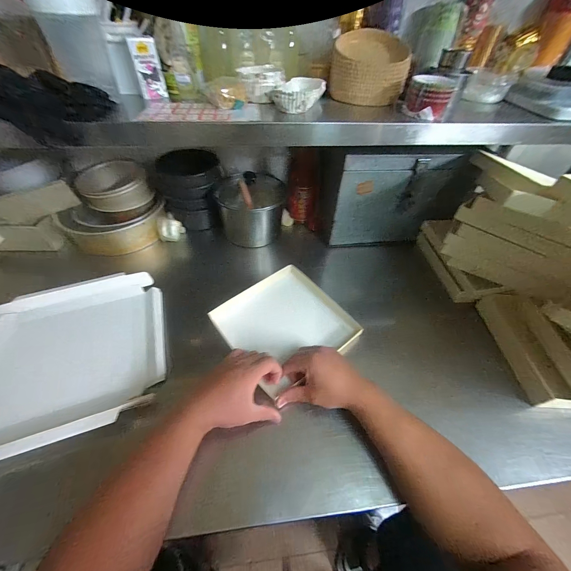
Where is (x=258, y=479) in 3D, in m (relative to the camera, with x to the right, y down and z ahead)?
(-0.042, 0.302, 0.399)

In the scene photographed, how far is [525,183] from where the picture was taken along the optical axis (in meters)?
0.430

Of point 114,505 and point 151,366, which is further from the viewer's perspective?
point 151,366

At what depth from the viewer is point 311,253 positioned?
797mm

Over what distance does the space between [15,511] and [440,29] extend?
158.1cm

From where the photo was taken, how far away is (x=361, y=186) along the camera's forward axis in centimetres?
58.6

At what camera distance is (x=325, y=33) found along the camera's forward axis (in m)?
0.556

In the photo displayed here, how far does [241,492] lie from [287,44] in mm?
857

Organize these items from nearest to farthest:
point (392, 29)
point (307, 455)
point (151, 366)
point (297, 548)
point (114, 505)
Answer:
1. point (114, 505)
2. point (307, 455)
3. point (151, 366)
4. point (392, 29)
5. point (297, 548)

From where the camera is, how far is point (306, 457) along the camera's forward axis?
0.413 m

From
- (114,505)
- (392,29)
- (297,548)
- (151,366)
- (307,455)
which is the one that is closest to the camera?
(114,505)

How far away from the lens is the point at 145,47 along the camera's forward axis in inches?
18.25

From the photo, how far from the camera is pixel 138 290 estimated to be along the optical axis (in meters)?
0.571

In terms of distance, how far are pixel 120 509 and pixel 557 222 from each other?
0.714 m

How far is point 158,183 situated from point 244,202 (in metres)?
0.229

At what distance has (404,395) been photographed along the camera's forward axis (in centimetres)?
51.8

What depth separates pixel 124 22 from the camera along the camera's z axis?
1.511ft

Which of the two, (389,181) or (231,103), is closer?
(231,103)

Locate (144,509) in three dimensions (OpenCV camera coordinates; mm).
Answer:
(-167, 267, 304)

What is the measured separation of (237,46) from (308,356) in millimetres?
608

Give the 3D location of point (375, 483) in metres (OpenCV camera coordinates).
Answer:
(0.131, 0.288, 0.373)

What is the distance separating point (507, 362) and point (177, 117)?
29.68 inches

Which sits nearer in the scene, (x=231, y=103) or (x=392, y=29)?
(x=231, y=103)
